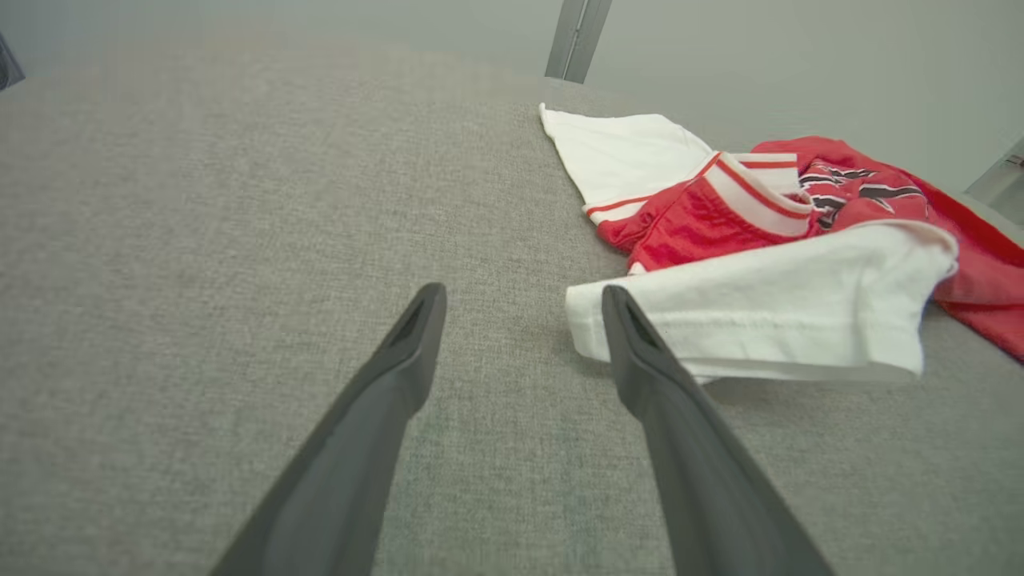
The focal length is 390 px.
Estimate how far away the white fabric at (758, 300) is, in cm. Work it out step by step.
Physical size ≈ 12.8 cm
Edges: (566, 301), (925, 300)
Apparent size = √((925 - 566)² + (301 - 300)²) = 359 px
Depth = focal length · physical size / apparent size = 390 · 12.8 / 359 = 13.9 cm
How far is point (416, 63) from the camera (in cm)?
32.9
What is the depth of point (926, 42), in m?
0.644
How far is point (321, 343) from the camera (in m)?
0.144
